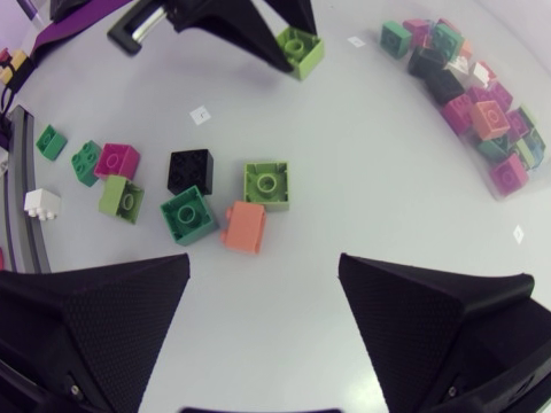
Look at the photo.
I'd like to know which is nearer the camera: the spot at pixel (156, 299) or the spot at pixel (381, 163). Of the spot at pixel (381, 163) and the spot at pixel (156, 299), the one nearer the lens is the spot at pixel (156, 299).
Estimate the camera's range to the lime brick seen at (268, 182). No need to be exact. The image puts the lime brick seen at (268, 182) at a depth of 19 cm.
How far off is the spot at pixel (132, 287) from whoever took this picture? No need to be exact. From the look of it, the spot at pixel (132, 287) is 6 cm from the camera.
